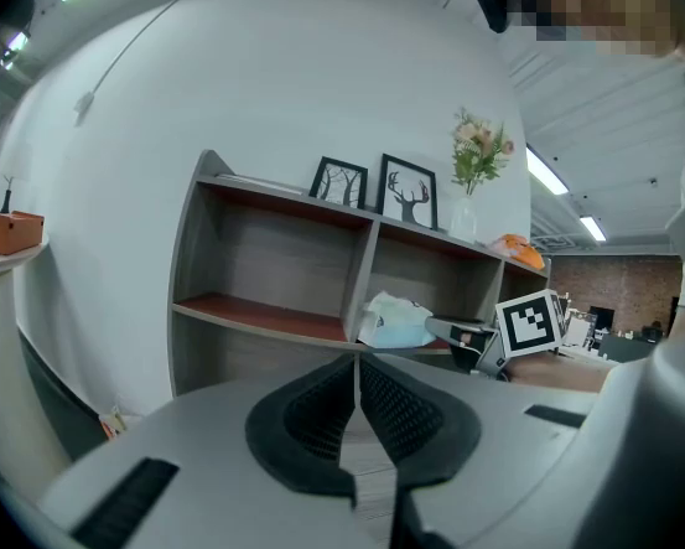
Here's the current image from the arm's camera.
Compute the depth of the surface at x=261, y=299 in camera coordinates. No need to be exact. Approx. 16 inches
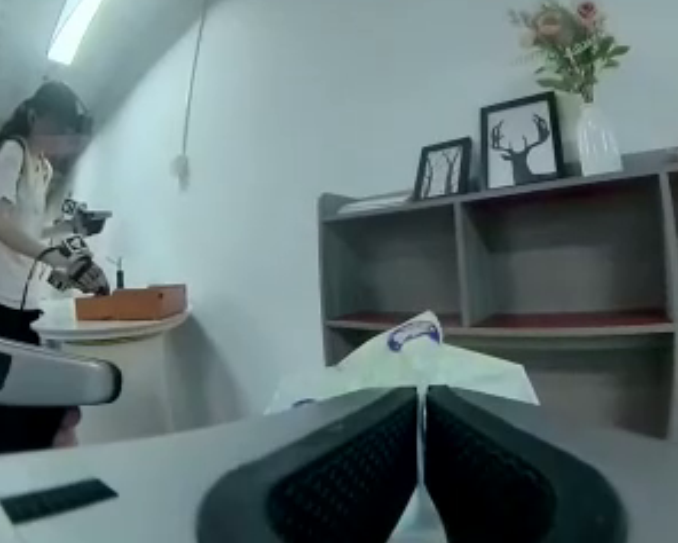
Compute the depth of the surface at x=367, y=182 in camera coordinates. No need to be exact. Approx. 33 inches
